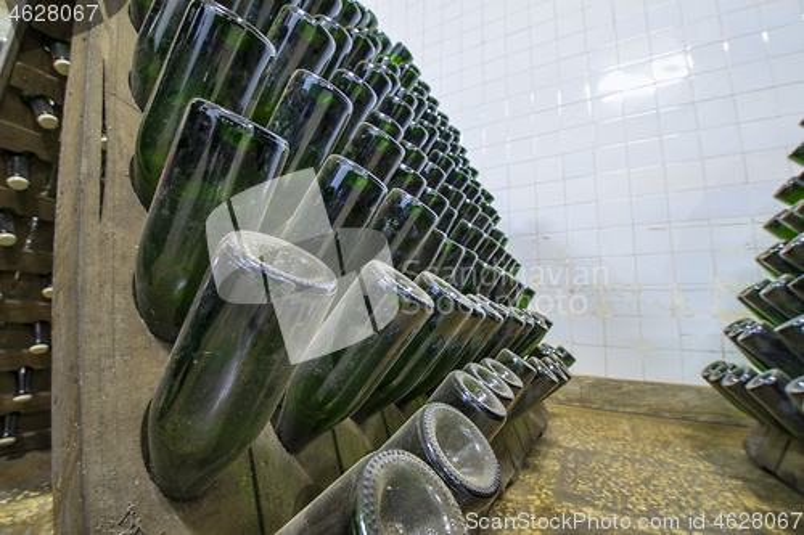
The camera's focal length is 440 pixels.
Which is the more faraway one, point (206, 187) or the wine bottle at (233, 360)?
Point (206, 187), I'd say.
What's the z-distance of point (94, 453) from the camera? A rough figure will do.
Its depth is about 31 centimetres.
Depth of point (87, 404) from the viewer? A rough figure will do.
Depth: 33 centimetres.
